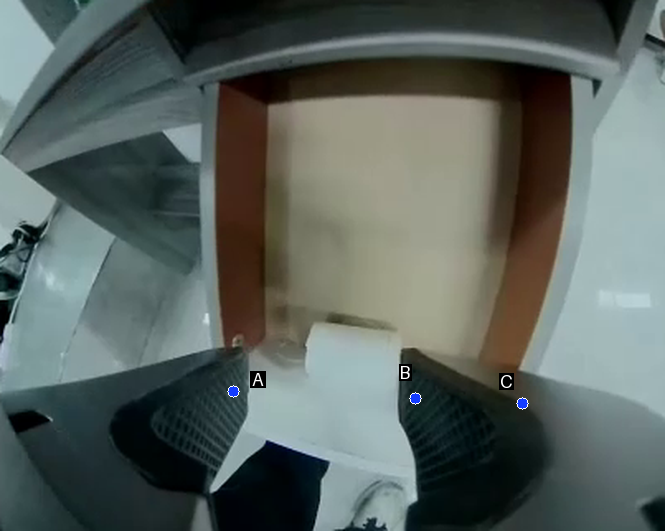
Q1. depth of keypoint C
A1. 1.7 inches

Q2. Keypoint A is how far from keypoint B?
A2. 2.1 inches

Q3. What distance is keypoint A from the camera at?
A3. 2.7 inches

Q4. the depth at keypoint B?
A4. 2.7 inches

